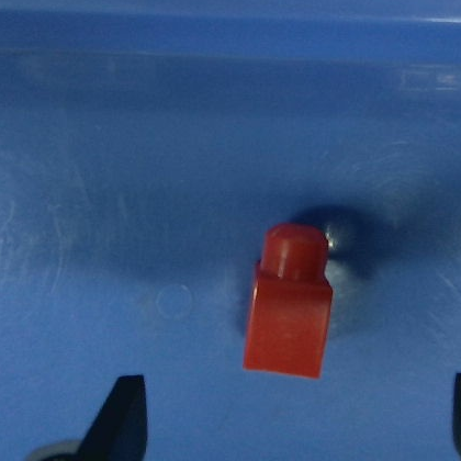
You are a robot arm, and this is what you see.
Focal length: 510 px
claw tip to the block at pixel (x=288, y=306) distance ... 3.4 centimetres
